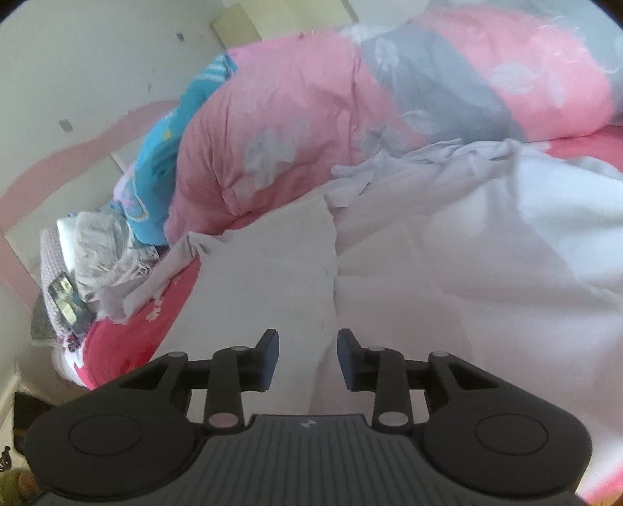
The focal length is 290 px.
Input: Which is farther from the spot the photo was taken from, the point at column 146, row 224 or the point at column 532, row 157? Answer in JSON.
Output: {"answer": "point at column 146, row 224"}
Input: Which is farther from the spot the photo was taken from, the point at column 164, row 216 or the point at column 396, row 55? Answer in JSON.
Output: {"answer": "point at column 164, row 216"}
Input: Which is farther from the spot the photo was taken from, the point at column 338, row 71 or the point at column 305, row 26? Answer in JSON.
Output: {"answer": "point at column 305, row 26"}
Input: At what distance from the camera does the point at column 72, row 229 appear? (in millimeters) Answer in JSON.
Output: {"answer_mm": 586}
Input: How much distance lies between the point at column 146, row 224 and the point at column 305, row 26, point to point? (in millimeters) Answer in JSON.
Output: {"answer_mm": 2015}
